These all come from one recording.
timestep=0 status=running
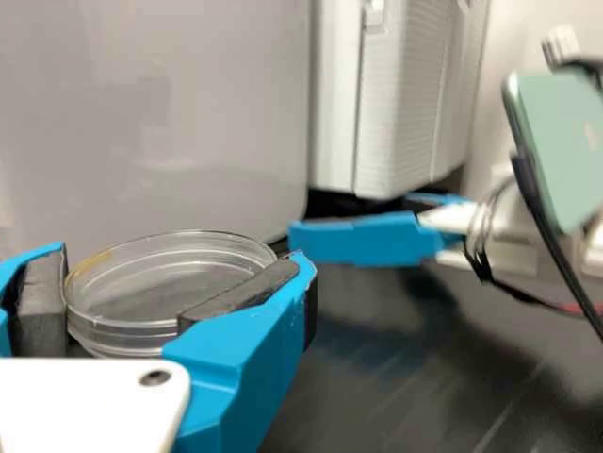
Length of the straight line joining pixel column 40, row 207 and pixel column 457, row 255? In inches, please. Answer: 10.4 in.
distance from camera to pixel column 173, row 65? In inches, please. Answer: 11.6 in.
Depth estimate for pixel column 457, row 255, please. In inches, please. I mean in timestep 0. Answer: 11.6 in.
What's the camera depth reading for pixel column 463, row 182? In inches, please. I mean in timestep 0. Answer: 29.7 in.
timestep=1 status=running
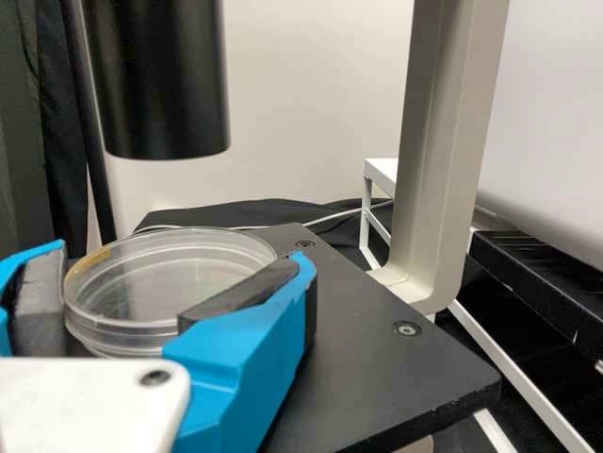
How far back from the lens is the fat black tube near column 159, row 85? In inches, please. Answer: 5.4 in.
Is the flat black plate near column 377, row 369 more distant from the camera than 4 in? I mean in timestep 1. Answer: Yes.
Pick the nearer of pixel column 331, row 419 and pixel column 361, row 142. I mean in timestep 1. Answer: Pixel column 331, row 419.
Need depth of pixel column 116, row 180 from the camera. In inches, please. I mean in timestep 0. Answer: 11.0 in.
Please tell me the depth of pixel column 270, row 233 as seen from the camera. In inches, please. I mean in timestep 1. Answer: 11.4 in.
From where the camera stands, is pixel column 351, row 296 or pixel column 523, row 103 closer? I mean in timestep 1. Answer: Pixel column 351, row 296.
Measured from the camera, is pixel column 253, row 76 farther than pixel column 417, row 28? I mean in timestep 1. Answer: Yes.
